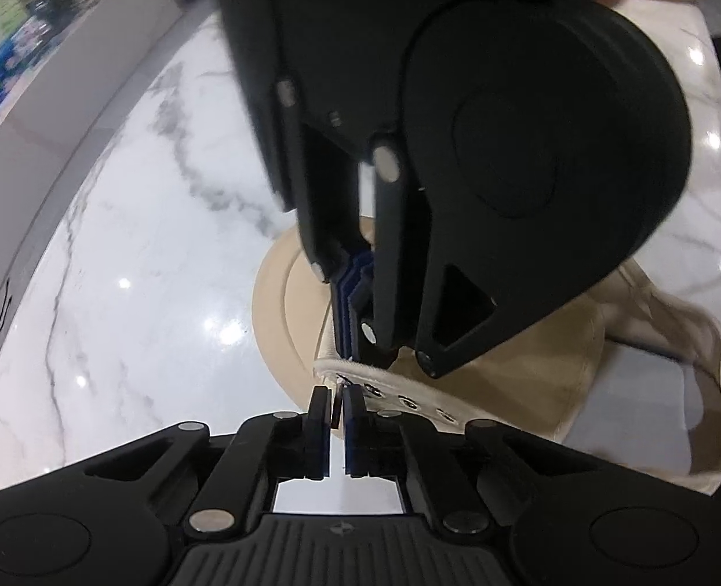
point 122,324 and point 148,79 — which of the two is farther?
point 148,79

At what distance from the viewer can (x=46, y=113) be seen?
102.4 cm

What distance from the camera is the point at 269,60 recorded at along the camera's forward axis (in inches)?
3.75

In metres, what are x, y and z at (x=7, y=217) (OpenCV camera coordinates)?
(-1.109, -0.240, 1.013)

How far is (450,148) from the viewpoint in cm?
6.3

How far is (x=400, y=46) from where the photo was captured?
6.1cm

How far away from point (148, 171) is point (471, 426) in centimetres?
35.7

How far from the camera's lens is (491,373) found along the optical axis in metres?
0.17

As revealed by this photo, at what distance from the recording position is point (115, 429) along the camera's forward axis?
25.5 centimetres

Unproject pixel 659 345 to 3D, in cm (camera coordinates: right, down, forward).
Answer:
(15.3, 2.6, 18.2)

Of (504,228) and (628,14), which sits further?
(628,14)

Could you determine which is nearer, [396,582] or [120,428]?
[396,582]

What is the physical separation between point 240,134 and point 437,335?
0.29 m

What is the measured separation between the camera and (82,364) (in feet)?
0.94

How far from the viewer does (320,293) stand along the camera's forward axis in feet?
0.60

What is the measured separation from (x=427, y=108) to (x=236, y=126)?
0.31m

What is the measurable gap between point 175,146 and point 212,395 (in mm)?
232

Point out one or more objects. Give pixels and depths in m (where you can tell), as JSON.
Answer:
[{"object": "marble table", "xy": [128, 254], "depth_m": 0.313}, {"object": "cream canvas shoe", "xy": [533, 370], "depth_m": 0.167}, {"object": "colourful box", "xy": [1, 51]}, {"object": "raised ledge", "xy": [40, 98], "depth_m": 0.985}]
